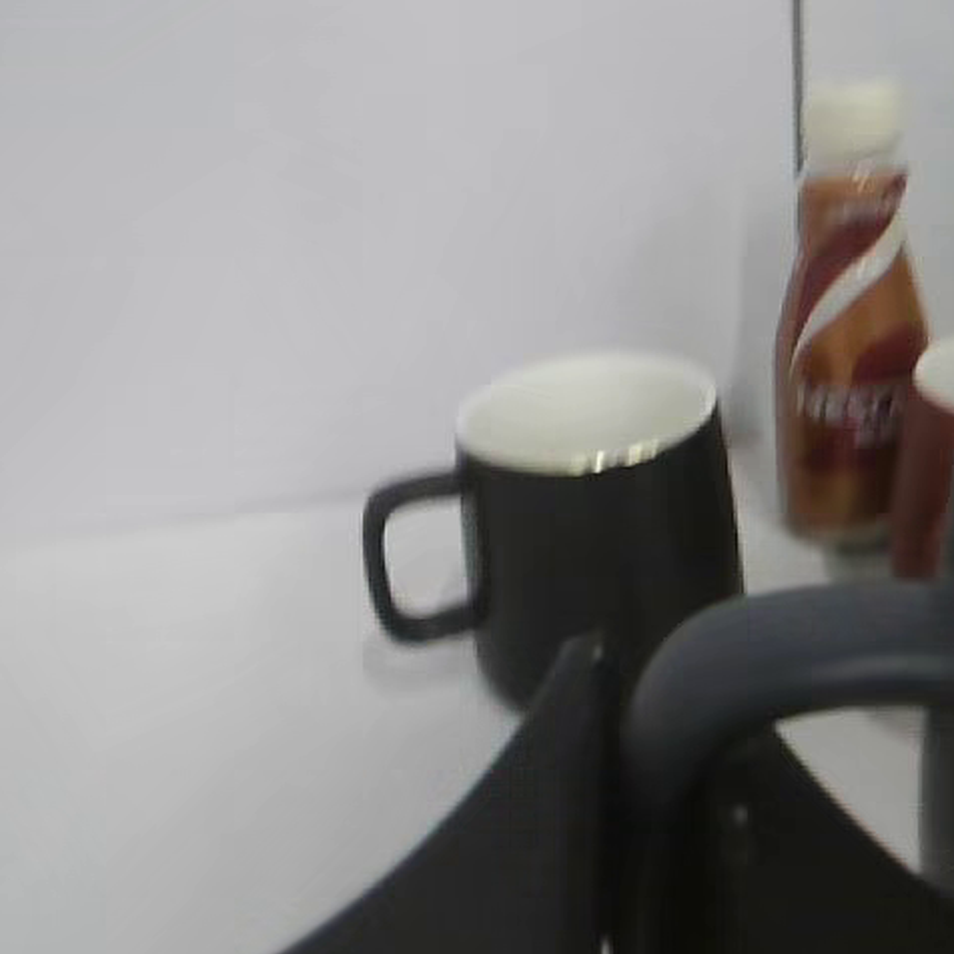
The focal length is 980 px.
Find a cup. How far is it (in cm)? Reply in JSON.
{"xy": [590, 480], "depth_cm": 26.3}
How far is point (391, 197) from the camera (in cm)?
40.8
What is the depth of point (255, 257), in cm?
41.0
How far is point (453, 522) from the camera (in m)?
0.42
